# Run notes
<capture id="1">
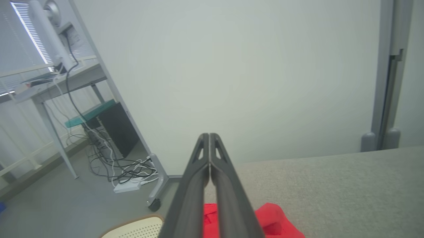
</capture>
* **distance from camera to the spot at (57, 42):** 32.6 in
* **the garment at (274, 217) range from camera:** 9.3 in
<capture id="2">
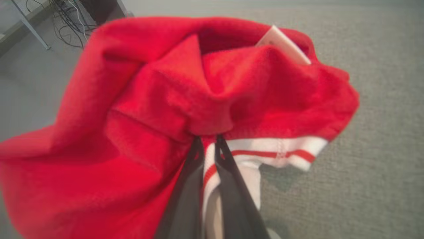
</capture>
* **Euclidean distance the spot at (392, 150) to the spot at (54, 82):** 54.0 in
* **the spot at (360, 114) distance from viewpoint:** 4.6 in
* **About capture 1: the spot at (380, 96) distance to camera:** 19.3 in
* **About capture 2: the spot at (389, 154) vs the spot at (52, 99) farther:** the spot at (52, 99)
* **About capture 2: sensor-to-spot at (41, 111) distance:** 32.8 in
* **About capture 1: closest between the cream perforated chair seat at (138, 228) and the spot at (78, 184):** the cream perforated chair seat at (138, 228)
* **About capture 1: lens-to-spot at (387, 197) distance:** 9.1 in
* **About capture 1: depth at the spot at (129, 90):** 28.8 in
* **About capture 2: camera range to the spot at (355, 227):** 3.5 in
